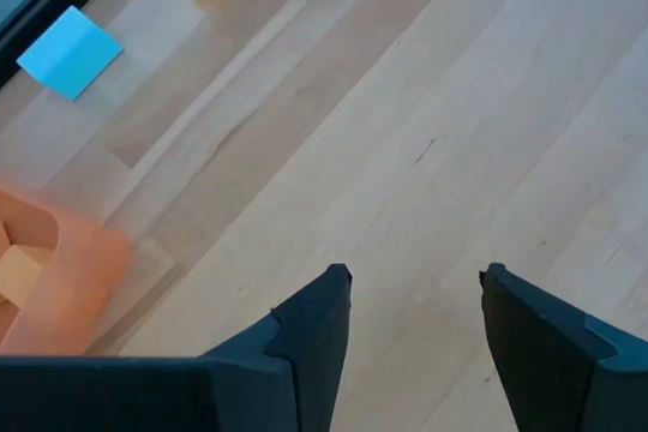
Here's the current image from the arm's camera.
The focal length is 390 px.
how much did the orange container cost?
i can't tell what it cost from a photo.
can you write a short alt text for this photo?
a wrist-camera view of an open gripper over a wooden surface, with a bright blue item and part of an orange container on the left.
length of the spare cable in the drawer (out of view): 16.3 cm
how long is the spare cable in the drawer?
the spare cable is 16.3 cm long.
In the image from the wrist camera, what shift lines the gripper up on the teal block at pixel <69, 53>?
245 mm left / 75 mm up
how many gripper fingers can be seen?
there are two gripper fingers in view.
